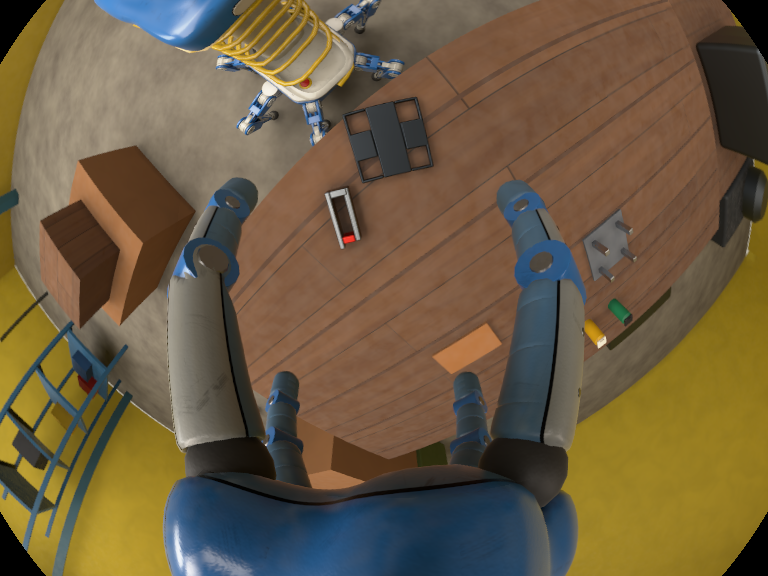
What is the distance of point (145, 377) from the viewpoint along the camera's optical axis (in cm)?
201.2

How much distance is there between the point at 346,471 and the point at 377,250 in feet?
4.593

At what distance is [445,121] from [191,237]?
1.637 ft

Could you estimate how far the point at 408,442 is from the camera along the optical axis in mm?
1029

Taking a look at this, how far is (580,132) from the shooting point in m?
0.413

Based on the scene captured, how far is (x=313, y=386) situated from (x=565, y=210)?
34.40 inches

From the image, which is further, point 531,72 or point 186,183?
point 186,183

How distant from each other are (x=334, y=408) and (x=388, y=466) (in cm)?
113.3

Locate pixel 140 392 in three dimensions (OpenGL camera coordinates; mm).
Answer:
(-3080, -1322, -2202)

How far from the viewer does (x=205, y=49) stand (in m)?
0.192

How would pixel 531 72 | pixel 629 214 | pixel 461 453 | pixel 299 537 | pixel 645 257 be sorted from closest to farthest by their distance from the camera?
pixel 299 537
pixel 461 453
pixel 531 72
pixel 629 214
pixel 645 257

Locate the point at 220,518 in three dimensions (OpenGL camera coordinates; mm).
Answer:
(-23, -32, -22)

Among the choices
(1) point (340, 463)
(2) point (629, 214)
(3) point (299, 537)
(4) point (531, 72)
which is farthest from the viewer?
(1) point (340, 463)

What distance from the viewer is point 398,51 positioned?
0.849 meters

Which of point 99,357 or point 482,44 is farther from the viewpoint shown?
point 99,357

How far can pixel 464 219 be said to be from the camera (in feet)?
1.742

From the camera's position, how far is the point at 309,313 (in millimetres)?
647

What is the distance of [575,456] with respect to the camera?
2.452 metres

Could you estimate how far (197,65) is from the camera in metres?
0.770

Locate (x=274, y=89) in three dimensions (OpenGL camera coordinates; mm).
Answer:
(-396, 717, -725)

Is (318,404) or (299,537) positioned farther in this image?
(318,404)

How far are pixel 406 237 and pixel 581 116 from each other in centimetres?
50.5

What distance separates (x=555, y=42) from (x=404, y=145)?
1.424ft
